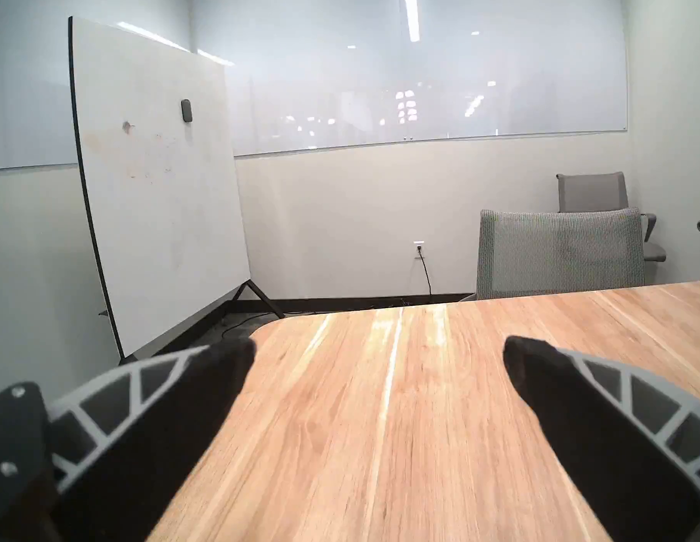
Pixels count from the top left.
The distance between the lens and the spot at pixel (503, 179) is 236 centimeters.
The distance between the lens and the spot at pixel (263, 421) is 51 centimeters.
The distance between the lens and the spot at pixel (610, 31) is 196 centimeters.
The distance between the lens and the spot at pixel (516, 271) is 104 centimeters.
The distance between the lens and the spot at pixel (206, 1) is 242 centimeters.
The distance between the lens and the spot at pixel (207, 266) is 230 centimeters.
